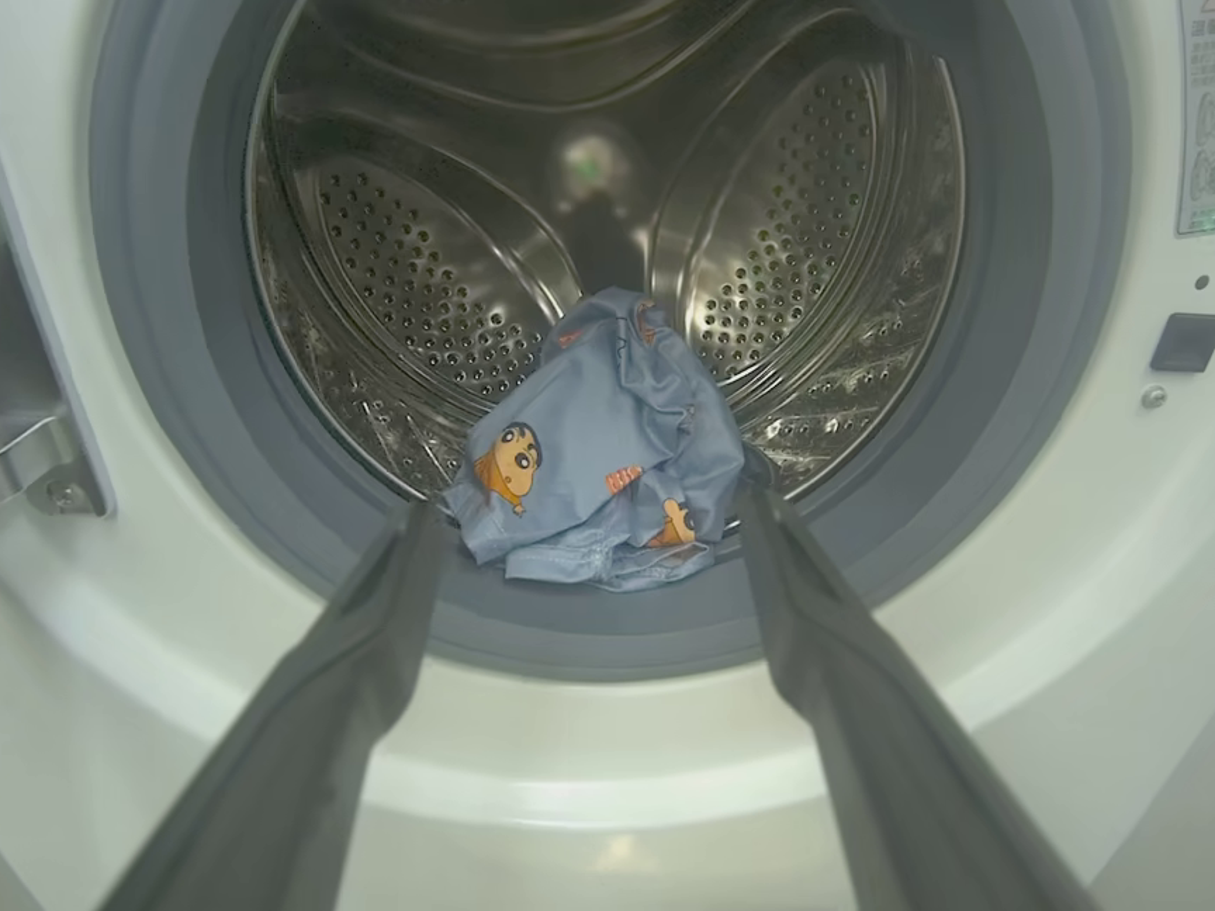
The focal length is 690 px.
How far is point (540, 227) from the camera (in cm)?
57.0
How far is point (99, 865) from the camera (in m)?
0.360
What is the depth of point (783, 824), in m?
0.361
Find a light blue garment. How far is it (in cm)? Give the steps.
Position in the image: (595, 487)
Opposite edges: (525, 579), (699, 361)
Size in pixels = √((699 - 525)² + (579 - 361)²) = 279 px
Real size ≈ 14.9 cm
Depth = focal length × real size / size in pixels = 690 × 14.9 / 279 = 36.8 cm
